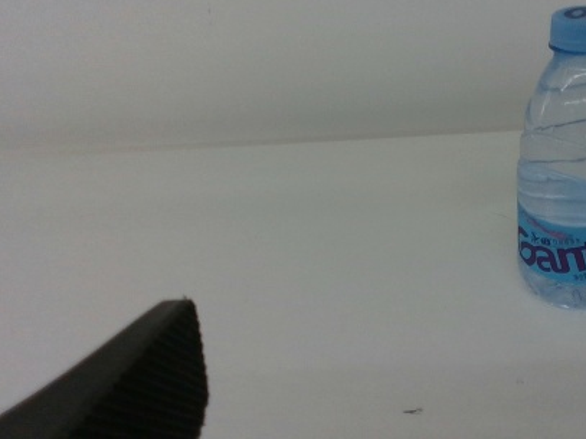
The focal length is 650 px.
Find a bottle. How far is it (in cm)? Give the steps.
Pixel: (579, 167)
Edge pixels: (578, 6), (578, 307)
Apparent size = 307 - 6 = 301 px
Physical size ≈ 15.9 cm
Distance from the camera = focal length · physical size / apparent size = 650 · 15.9 / 301 = 34.3 cm
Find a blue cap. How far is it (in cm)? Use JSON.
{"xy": [585, 23], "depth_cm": 30.7}
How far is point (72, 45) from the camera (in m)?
0.63
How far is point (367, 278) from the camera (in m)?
0.43
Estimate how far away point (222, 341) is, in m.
0.38
